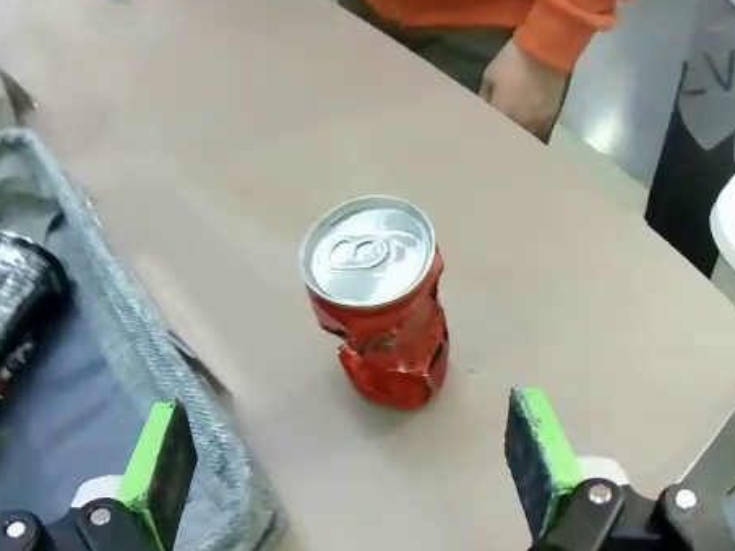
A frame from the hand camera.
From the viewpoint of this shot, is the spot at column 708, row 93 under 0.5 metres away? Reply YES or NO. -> NO
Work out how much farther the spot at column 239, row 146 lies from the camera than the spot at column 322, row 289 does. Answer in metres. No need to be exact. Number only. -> 0.20
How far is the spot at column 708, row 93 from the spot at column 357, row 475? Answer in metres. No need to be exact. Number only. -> 1.09
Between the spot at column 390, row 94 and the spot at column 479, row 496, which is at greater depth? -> spot at column 390, row 94
